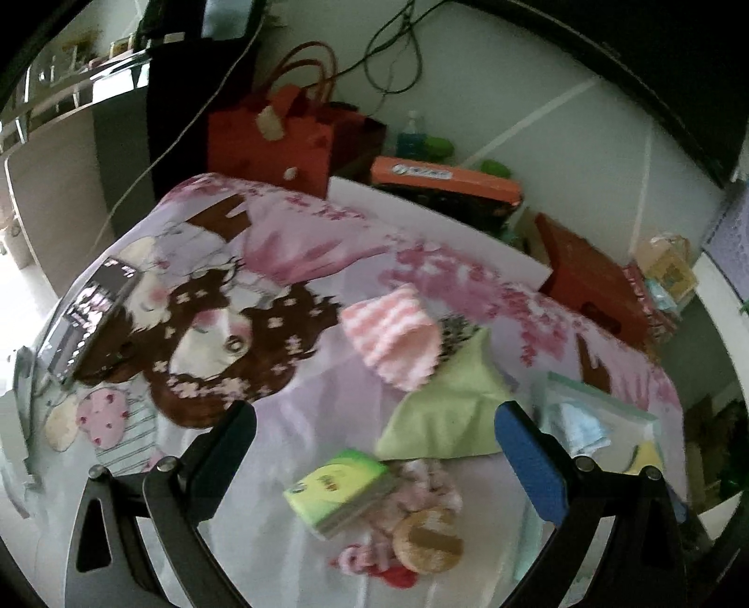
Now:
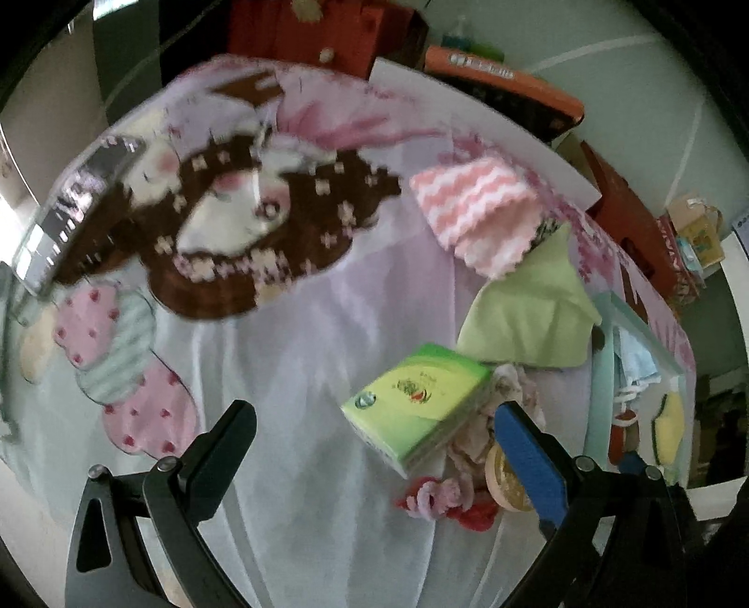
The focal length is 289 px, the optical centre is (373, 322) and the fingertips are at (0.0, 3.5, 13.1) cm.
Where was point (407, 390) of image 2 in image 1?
[326, 482]
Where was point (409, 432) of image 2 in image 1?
[322, 511]
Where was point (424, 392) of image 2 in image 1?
[336, 483]
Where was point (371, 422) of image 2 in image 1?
[301, 503]
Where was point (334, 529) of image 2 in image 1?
[283, 577]
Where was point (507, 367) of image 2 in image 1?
[415, 463]
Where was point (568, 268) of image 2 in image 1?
[487, 368]
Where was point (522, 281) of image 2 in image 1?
[441, 387]
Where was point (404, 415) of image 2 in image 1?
[321, 499]
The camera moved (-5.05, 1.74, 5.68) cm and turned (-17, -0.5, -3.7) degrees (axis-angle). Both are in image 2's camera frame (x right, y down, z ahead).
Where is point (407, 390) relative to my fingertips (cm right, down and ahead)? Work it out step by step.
In image 1: (326, 482)
Lens distortion: too large to triangulate
Depth ≈ 13.1 cm
Right of the camera = (x - centre x) × depth / focal length = (407 - 373) × 13.1 / 289 = 1.5 cm
Down from the camera = (y - centre y) × depth / focal length = (390 - 322) × 13.1 / 289 = 3.1 cm
From the fingertips = (right, down, depth) - fingertips = (1.5, 3.1, 13.1) - (0.0, 3.5, 13.1) = (1.5, -0.4, 0.0) cm
Between the fingers? yes
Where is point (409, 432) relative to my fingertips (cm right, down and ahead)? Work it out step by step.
In image 1: (322, 511)
Lens distortion: too large to triangulate
Depth ≈ 11.3 cm
Right of the camera ≈ 1.5 cm
Down from the camera ≈ 4.6 cm
From the fingertips = (right, down, depth) - fingertips = (1.5, 4.6, 11.3) - (0.0, 3.5, 13.1) = (1.5, 1.1, -1.8) cm
Between the fingers? yes
